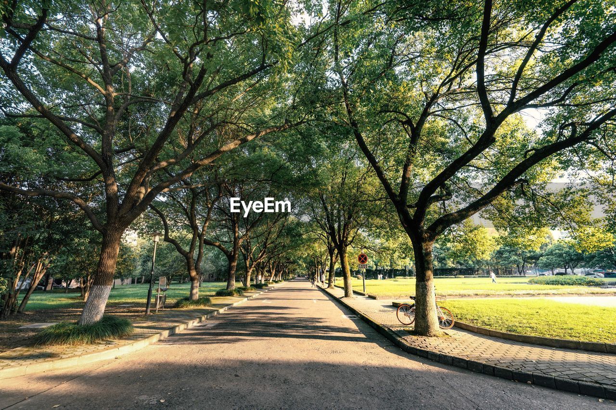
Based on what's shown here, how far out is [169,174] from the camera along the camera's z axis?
14.5 meters

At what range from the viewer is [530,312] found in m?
11.1

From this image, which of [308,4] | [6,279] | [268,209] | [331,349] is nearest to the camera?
[331,349]

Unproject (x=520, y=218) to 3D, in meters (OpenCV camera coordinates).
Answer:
(7.05, 0.46, 9.19)

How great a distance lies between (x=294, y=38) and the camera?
7176mm

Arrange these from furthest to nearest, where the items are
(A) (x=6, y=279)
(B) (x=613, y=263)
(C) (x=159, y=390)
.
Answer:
(B) (x=613, y=263) → (A) (x=6, y=279) → (C) (x=159, y=390)

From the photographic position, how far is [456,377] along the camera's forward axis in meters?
5.14

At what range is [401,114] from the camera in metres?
9.53

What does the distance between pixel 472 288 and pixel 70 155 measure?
108ft

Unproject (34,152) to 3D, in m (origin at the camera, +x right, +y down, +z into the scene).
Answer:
(-9.26, -1.80, 9.41)

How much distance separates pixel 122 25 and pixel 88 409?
11.2 metres

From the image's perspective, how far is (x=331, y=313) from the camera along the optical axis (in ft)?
45.5

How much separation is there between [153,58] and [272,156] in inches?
248

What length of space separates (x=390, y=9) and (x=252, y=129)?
23.2 feet

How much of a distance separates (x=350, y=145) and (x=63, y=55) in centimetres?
1266

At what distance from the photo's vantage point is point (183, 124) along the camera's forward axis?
42.8 ft

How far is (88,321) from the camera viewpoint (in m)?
7.62

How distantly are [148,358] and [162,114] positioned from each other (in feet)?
36.1

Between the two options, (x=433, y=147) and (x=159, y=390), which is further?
(x=433, y=147)

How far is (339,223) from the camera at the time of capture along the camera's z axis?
21531mm

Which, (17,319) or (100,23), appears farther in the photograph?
(17,319)

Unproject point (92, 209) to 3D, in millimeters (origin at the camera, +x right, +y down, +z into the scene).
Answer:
(-10558, 236, 13609)

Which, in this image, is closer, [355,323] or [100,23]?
[100,23]
